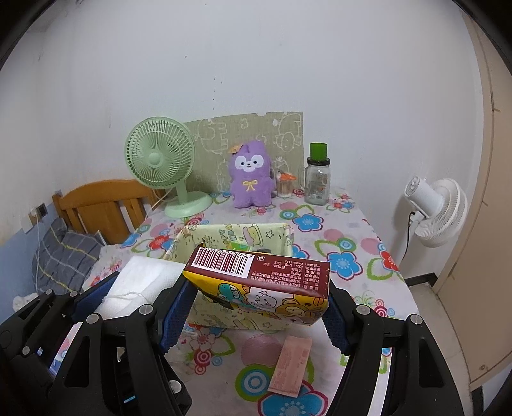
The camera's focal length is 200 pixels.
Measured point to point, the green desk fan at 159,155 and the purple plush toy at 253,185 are 28.7 cm apart.
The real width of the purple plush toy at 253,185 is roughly 12.3 cm.
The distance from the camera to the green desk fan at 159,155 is 45.5 cm.
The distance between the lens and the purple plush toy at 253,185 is 58.6 cm.
